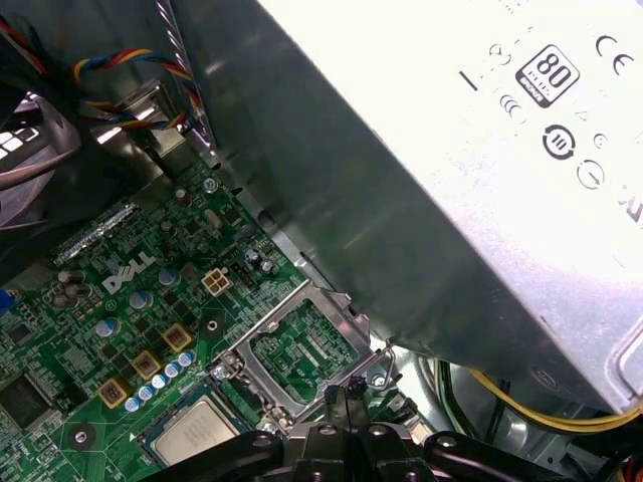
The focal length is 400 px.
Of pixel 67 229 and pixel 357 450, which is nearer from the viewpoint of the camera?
pixel 357 450

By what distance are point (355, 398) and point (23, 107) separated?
0.462 ft

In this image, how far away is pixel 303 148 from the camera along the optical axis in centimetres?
10.1

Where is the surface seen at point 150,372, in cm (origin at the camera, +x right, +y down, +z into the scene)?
(-7.8, 5.8, 18.1)

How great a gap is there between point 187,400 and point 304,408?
5.5 centimetres

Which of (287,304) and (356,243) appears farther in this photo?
(287,304)

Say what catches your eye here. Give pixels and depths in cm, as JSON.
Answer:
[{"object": "silver power supply", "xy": [481, 171], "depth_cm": 6.9}, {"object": "cpu", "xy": [195, 432], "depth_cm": 18.0}]

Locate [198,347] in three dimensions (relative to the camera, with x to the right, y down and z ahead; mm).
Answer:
(-59, 49, 192)

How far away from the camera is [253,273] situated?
0.201m

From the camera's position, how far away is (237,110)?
0.416 feet

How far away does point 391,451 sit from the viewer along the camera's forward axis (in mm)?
95

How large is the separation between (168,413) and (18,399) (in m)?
0.066

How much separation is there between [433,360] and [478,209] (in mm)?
163

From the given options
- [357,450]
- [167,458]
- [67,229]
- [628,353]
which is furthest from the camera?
[167,458]

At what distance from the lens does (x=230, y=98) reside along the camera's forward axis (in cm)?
12.3

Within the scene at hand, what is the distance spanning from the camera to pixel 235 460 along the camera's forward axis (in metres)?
0.092

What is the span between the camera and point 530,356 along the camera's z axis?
7.8 centimetres

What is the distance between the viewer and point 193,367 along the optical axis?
0.623 ft
